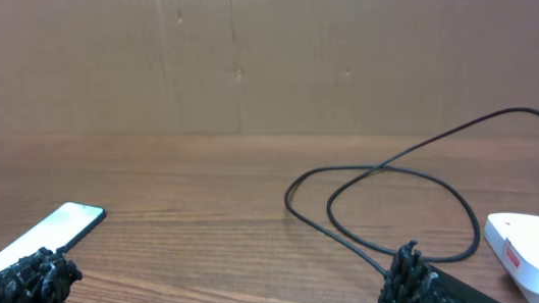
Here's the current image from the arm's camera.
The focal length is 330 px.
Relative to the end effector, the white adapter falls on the right.
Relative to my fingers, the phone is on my left.
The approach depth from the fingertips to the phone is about 10.2 in.
